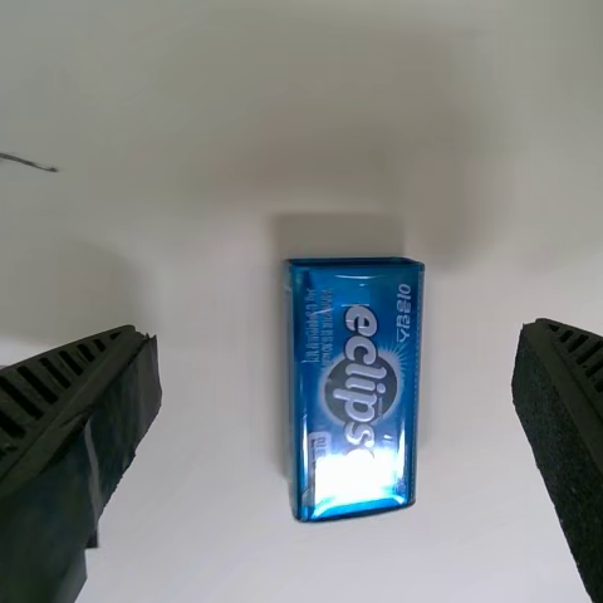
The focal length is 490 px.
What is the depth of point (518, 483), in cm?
17.8
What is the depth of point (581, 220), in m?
0.16
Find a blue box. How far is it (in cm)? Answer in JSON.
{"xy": [353, 308], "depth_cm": 12.8}
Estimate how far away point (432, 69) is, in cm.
13.8
